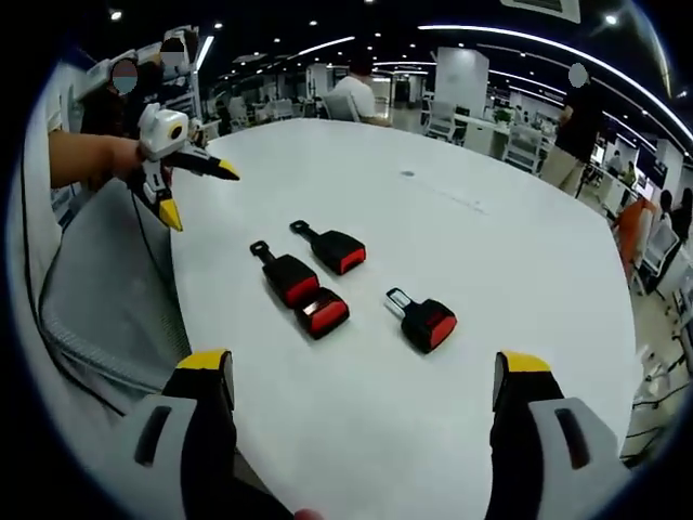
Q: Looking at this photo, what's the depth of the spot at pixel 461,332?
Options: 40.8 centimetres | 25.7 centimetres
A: 25.7 centimetres
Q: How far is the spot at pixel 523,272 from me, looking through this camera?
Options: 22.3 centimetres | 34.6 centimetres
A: 34.6 centimetres
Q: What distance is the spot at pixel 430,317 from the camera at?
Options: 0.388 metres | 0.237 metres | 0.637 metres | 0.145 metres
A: 0.237 metres
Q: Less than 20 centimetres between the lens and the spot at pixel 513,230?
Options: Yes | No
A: No
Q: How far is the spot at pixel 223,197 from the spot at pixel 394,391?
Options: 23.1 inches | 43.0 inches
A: 23.1 inches
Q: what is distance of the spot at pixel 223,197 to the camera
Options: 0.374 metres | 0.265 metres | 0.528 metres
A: 0.528 metres
